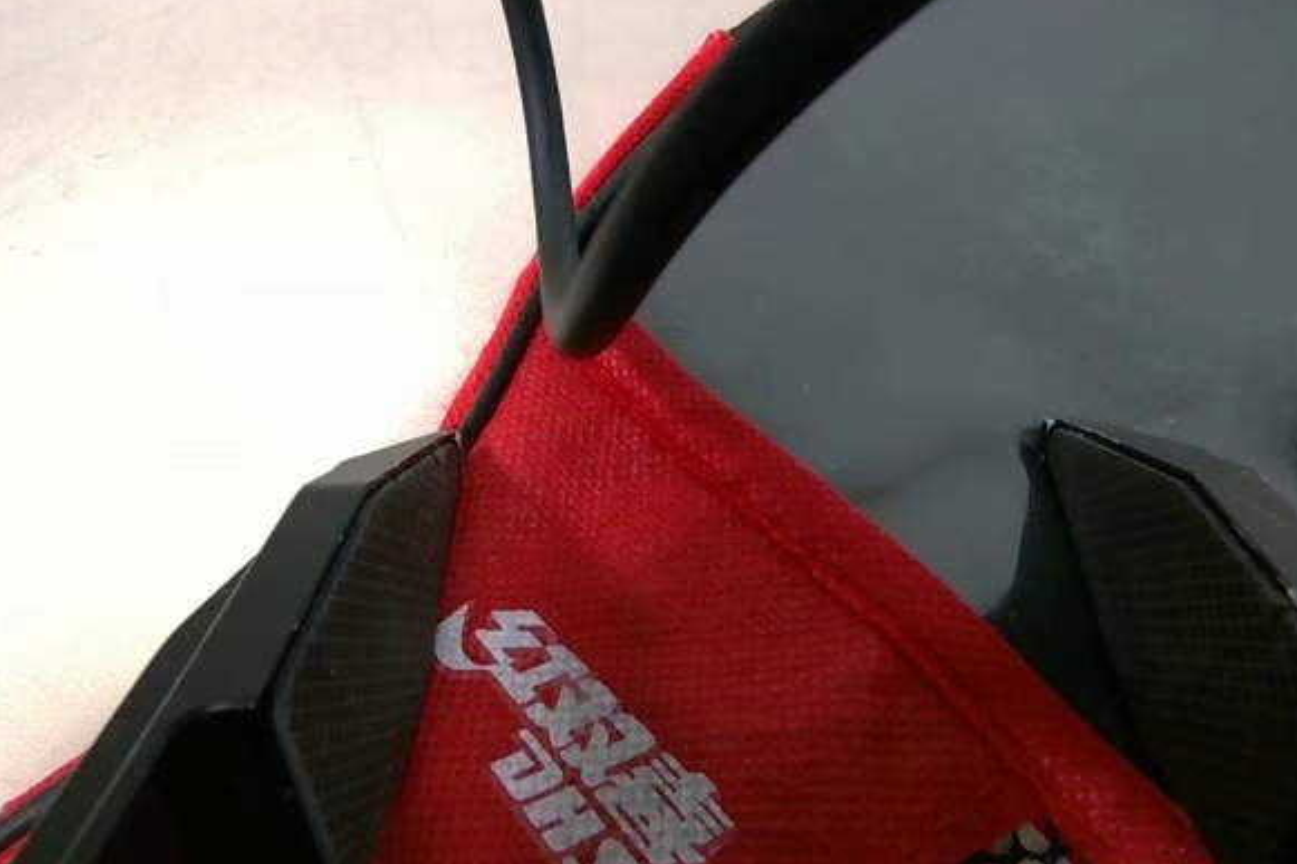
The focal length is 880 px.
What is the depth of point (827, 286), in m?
0.114
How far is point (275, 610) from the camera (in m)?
0.064
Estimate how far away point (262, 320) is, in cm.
12.9
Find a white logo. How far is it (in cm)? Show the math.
Pixel: (588, 775)
Edge pixels: (513, 802), (615, 700)
Size in the image = sqrt((615 - 513)^2 + (802 - 700)^2) = 144 px
Physical size ≈ 1.3 cm
Distance = focal length * physical size / size in the image = 880 * 1.3 / 144 = 7.9 cm
